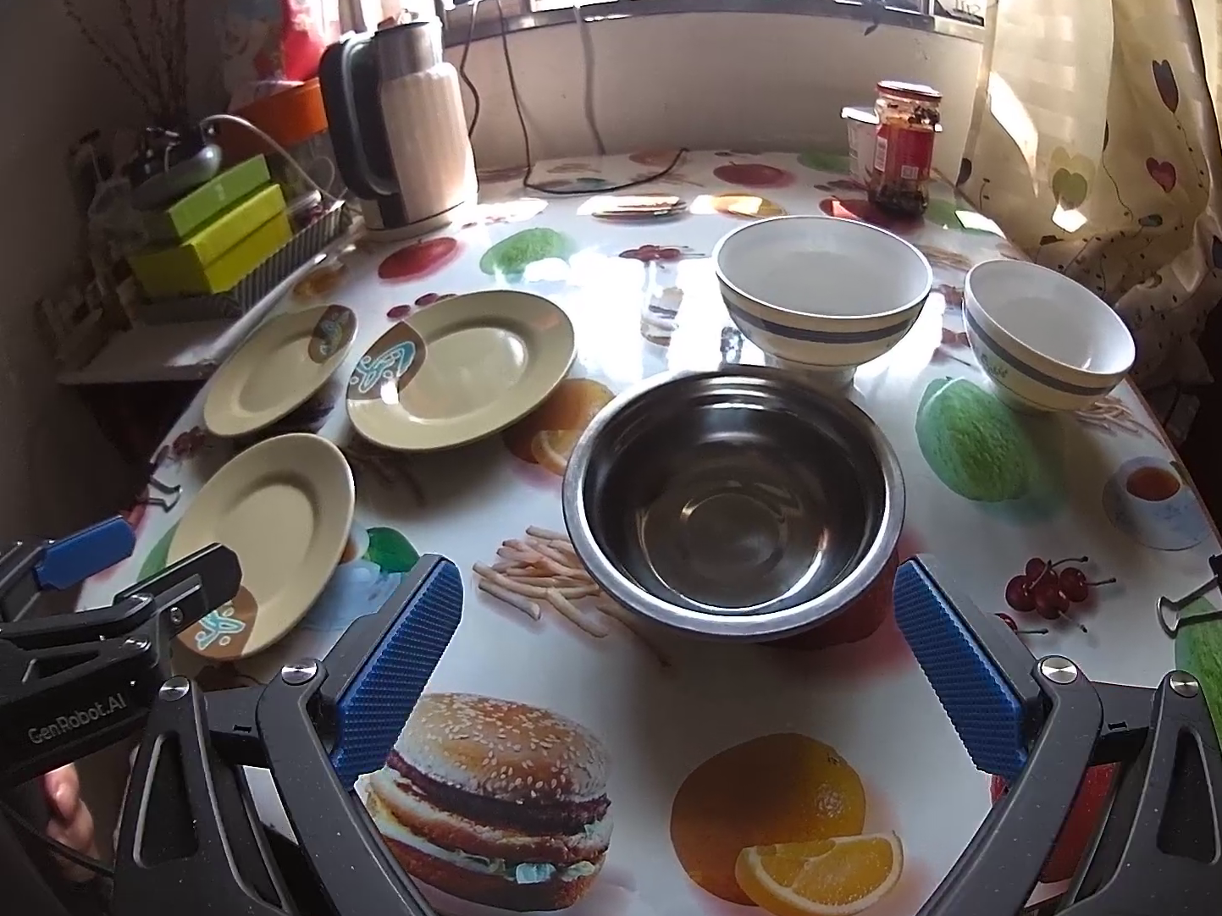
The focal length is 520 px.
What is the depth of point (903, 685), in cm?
16.1
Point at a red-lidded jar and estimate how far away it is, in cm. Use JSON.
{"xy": [908, 109], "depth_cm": 39.1}
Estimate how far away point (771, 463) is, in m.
0.232
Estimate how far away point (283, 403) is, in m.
0.287
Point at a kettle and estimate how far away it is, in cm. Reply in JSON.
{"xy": [389, 94], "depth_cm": 39.1}
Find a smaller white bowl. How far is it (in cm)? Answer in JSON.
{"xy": [1048, 342], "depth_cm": 26.1}
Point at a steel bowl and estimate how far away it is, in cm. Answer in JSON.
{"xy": [733, 503], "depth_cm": 22.7}
